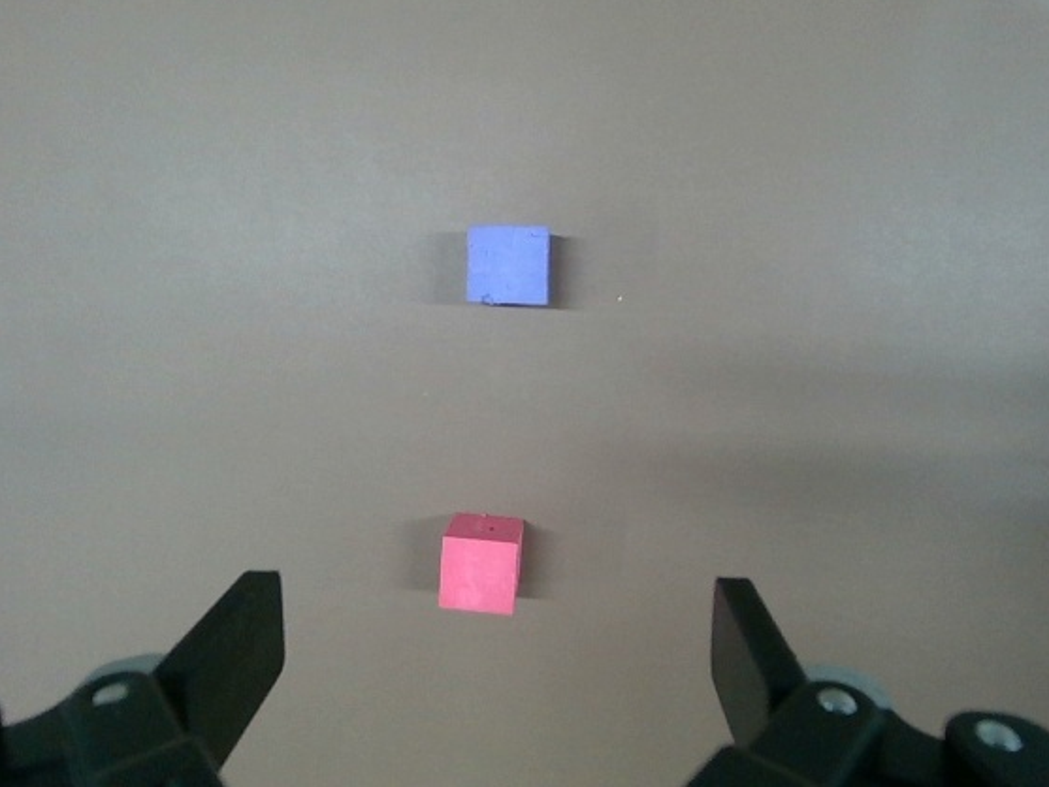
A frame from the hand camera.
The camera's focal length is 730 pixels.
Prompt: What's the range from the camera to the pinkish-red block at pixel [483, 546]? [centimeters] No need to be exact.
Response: Around 57 centimeters

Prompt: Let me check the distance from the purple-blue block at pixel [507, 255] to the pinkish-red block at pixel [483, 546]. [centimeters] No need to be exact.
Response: Around 23 centimeters

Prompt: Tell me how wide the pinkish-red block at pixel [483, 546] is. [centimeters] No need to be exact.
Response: Around 6 centimeters

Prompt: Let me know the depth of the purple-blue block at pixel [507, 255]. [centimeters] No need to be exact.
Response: Around 55 centimeters

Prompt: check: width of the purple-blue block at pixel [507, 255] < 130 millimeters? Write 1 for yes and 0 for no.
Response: 1

